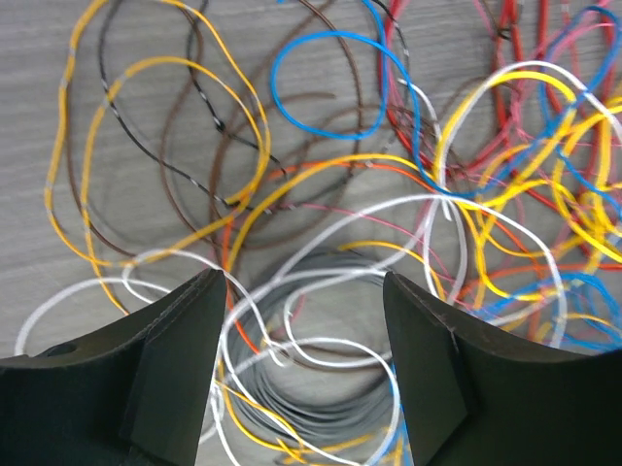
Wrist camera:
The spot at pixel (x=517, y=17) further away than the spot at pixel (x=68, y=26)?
Yes.
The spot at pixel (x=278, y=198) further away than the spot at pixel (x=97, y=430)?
Yes.
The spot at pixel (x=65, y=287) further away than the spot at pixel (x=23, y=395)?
Yes.
